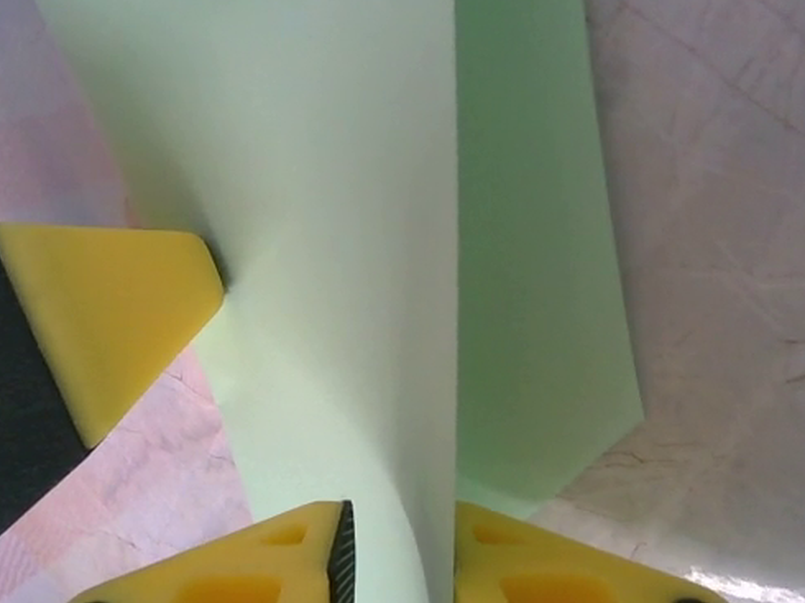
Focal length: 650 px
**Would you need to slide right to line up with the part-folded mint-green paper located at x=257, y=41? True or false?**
False

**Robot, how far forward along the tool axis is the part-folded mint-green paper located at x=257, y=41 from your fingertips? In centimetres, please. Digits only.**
3.4

